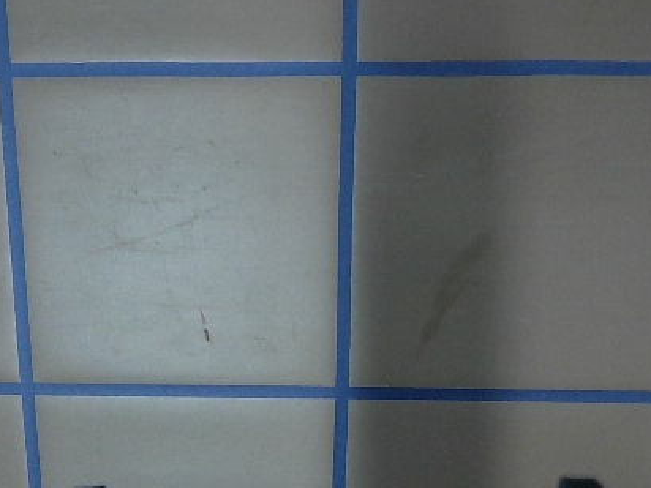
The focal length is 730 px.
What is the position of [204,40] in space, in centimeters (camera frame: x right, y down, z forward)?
(-8.3, -13.9, 49.5)

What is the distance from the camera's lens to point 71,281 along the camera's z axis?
529 mm

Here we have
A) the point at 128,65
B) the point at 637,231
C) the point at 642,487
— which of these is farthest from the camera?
the point at 642,487

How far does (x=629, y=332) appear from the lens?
55.3cm

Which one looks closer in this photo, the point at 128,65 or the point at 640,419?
the point at 128,65

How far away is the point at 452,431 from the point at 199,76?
0.323m

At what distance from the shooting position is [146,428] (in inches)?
21.90

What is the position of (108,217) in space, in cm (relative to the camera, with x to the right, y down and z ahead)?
(-15.7, -1.9, 51.9)

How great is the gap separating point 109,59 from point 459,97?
24.2cm

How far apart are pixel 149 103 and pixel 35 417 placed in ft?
0.845

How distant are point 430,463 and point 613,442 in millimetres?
138

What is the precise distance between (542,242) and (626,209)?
0.202 ft

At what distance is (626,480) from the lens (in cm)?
57.9

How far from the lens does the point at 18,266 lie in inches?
20.66

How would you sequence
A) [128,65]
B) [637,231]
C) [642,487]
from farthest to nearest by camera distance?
[642,487], [637,231], [128,65]

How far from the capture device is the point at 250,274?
0.533 meters

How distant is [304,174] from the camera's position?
0.518 m

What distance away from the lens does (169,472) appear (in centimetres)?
56.5

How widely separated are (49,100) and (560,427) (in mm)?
444

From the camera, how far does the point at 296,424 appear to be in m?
0.560

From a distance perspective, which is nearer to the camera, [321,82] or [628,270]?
[321,82]

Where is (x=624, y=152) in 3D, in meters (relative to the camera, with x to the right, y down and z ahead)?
(0.206, -0.064, 0.523)

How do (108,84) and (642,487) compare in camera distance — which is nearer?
(108,84)
